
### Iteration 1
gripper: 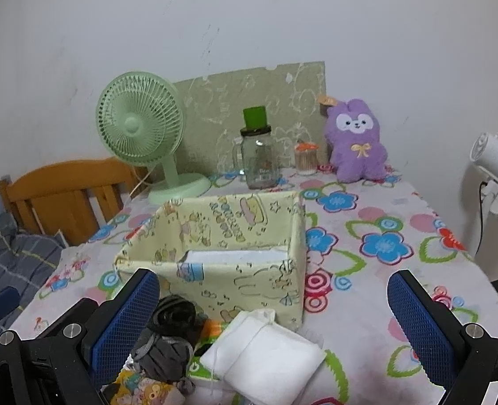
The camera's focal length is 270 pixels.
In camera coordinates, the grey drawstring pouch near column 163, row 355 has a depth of 22.1 cm.
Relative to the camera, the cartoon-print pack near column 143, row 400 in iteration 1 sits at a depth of 17.8 cm.

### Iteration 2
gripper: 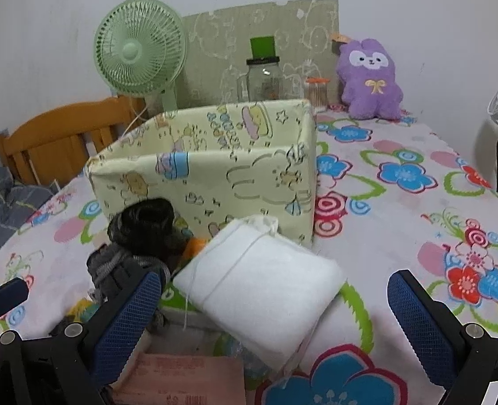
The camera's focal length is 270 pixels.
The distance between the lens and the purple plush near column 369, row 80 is 48.4 cm.
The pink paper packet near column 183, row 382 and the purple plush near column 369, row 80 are 57.9 cm apart.
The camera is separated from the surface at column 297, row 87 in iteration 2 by 64.3 cm.
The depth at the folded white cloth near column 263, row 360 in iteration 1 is 19.0 cm.
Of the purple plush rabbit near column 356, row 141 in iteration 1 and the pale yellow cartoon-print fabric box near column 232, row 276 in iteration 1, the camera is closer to the pale yellow cartoon-print fabric box.
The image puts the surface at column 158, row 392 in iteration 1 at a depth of 18.4 cm.
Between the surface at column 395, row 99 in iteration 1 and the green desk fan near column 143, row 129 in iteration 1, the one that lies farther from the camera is the surface at column 395, row 99 in iteration 1.
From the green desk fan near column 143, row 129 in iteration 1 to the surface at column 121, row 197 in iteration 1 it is 42.9 cm.
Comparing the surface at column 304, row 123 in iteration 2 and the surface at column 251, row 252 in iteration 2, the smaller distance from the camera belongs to the surface at column 251, row 252 in iteration 2.
